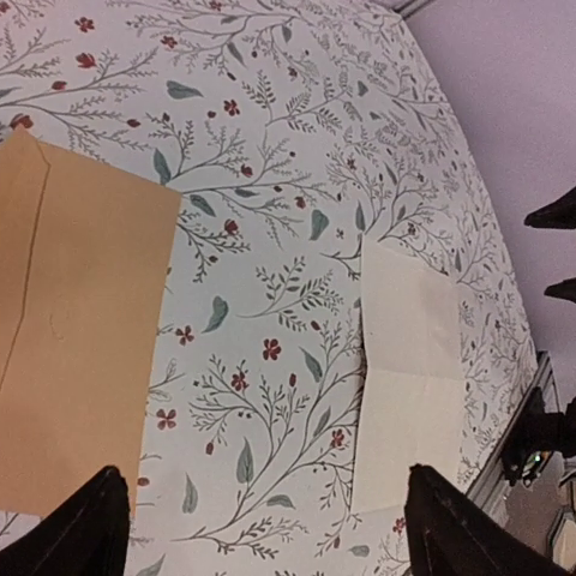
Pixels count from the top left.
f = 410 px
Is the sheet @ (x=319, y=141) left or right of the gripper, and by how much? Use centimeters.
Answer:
right: 5.0 cm
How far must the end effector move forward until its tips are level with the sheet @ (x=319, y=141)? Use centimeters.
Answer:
approx. 34.1 cm
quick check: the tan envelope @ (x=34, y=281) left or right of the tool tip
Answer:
left
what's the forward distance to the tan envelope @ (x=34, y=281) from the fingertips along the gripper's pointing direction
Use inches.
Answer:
approx. 4.9 in
